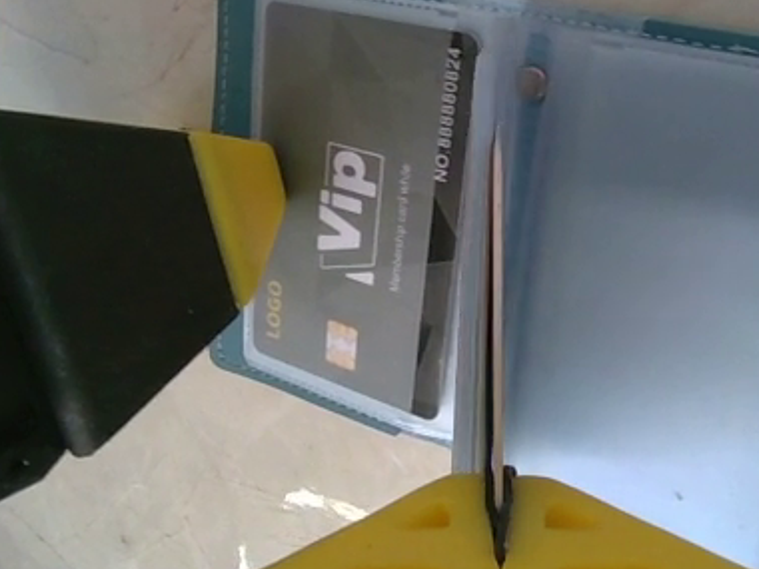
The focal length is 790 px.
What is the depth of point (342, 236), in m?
0.174
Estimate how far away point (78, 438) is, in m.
0.129
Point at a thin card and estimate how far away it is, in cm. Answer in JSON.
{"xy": [366, 94], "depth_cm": 16.2}
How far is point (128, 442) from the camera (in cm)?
25.3
